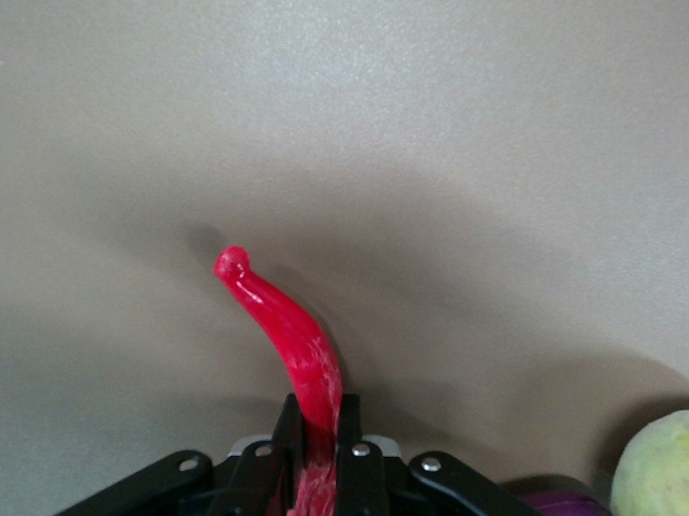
Query: What's the distance to the red chili pepper located at (286, 327) from the camera position? Roughly is fine.
Result: ~14 centimeters.
Query: Give me the range from the camera to the spot at pixel (166, 448). Roughly is fine.
Result: ~16 centimeters.
Query: How far from the camera would you say the spot at pixel (620, 234) is? Roughly is fine.
Result: ~14 centimeters.
Query: Say the depth of the spot at pixel (539, 277). Roughly is fine.
Result: ~15 centimeters.
Query: Now find how far the red chili pepper located at (286, 327) is from the spot at pixel (620, 234). Roughly is fine.
Result: ~12 centimeters.
